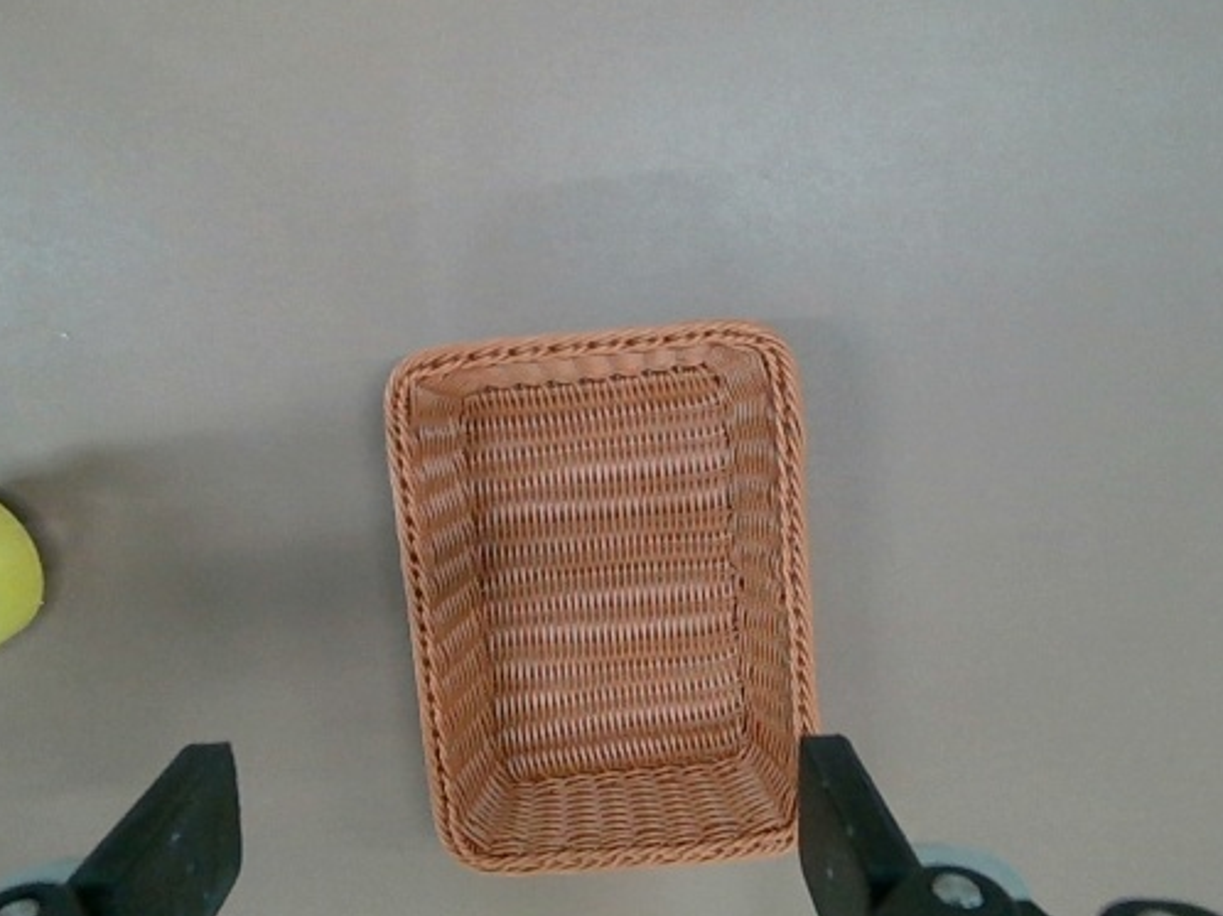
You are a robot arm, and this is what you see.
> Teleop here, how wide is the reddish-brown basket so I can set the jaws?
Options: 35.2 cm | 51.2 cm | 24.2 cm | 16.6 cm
24.2 cm
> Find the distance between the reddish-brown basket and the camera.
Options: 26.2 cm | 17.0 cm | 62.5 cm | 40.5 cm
62.5 cm
